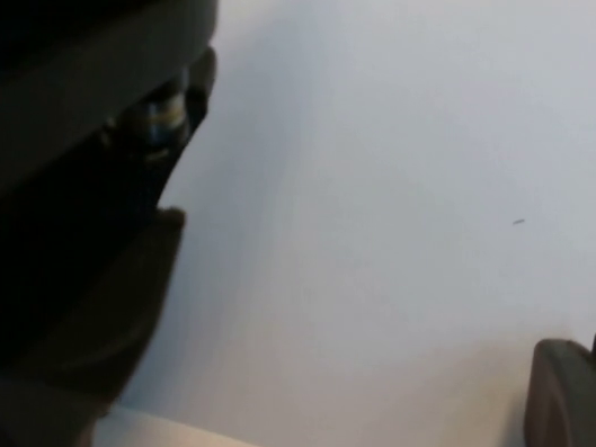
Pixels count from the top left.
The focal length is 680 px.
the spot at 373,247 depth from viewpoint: 0.153 m
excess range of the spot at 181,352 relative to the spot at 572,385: 0.056 m
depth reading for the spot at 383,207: 0.155 m
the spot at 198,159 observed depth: 0.171 m
